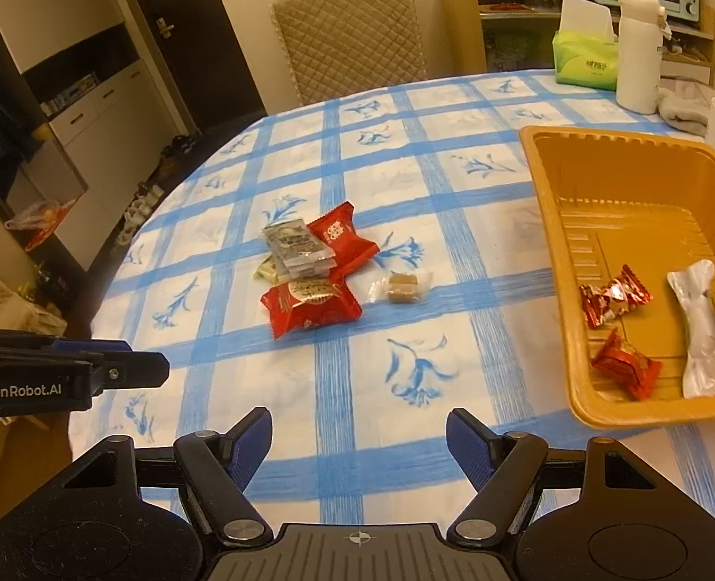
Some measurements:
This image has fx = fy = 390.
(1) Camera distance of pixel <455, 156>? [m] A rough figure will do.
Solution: 0.43 metres
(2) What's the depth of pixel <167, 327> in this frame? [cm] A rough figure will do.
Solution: 35 centimetres
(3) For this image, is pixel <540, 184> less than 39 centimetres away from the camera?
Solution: Yes
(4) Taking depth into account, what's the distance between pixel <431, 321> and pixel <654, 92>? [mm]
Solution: 509 millimetres
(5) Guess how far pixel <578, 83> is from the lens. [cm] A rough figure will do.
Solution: 51 centimetres
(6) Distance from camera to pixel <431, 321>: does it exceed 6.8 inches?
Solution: Yes
